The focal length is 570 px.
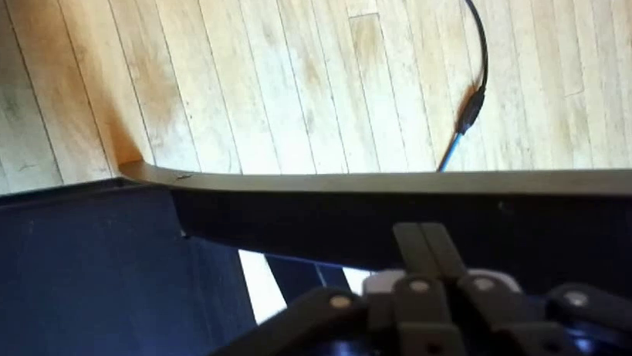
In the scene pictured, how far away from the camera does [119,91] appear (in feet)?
2.660

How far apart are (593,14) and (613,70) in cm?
14.2

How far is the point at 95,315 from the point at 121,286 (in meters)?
0.026

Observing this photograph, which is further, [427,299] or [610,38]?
[610,38]

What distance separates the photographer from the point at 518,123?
46.29 inches

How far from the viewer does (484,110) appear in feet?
3.708

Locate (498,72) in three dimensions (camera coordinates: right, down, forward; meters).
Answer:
(0.367, -0.212, 1.140)

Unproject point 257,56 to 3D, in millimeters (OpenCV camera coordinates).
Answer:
(-92, -190, 898)

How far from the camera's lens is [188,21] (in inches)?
33.28

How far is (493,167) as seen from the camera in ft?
3.789

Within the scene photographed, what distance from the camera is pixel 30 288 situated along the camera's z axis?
373 millimetres

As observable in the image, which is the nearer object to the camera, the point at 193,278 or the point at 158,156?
the point at 193,278

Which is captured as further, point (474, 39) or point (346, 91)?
point (474, 39)

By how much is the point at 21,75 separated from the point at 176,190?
0.484 metres

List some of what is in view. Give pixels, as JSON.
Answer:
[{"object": "thin dark cable", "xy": [473, 110]}]

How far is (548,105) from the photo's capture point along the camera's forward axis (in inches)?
47.78

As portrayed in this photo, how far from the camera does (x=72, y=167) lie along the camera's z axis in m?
0.793

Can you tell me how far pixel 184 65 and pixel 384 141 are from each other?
380 millimetres
